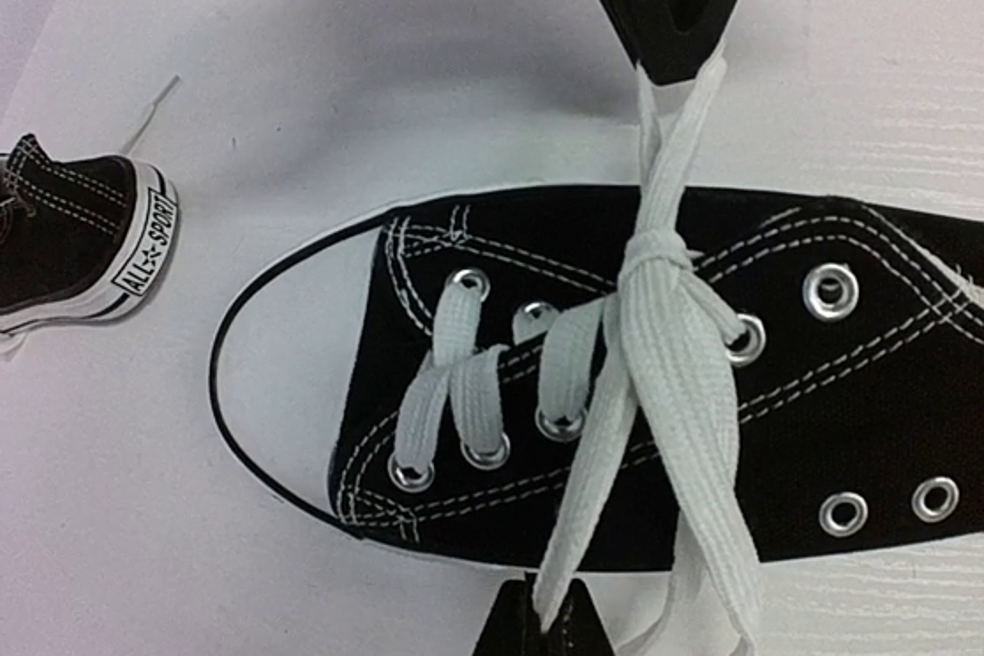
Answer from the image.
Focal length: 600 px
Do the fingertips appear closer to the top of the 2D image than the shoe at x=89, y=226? No.
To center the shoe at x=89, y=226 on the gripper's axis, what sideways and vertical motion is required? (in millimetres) Left by 159 millimetres; up by 37 millimetres.
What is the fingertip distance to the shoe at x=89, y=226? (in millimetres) 189 millimetres.
